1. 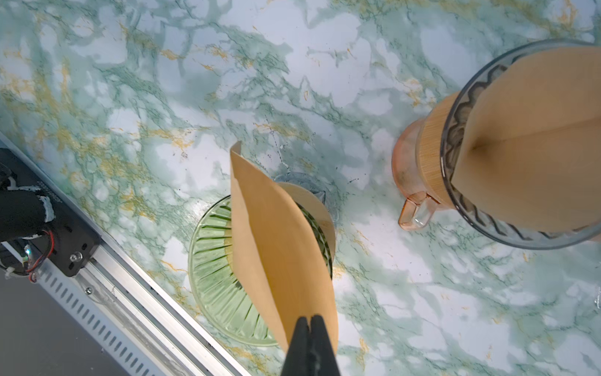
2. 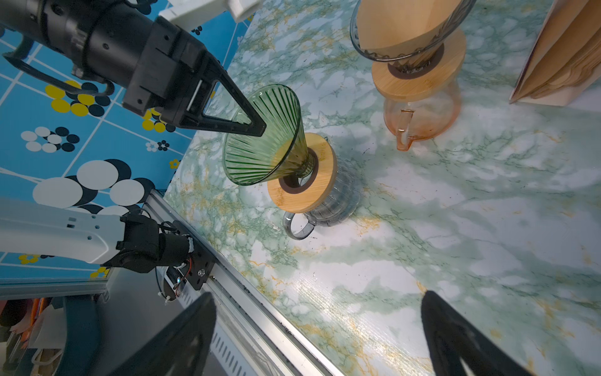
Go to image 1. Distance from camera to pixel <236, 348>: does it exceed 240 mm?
yep

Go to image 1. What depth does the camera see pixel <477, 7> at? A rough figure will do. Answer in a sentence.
Relative to the camera, pixel <477, 7> sits at a depth of 282 mm.

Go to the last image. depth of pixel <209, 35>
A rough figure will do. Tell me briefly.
The z-distance from the camera to pixel <209, 35> is 679 mm.

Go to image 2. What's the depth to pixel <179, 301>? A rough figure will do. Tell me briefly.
Pixel <179, 301> lies at roughly 455 mm from the camera.

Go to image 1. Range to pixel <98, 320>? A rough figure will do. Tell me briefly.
The scene depth at pixel <98, 320> is 373 mm.

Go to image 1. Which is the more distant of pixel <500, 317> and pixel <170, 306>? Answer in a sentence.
Of the two, pixel <500, 317> and pixel <170, 306>, the farther is pixel <170, 306>.

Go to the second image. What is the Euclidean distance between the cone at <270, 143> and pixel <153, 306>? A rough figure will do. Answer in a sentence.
The distance separating the cone at <270, 143> and pixel <153, 306> is roughly 522 mm.

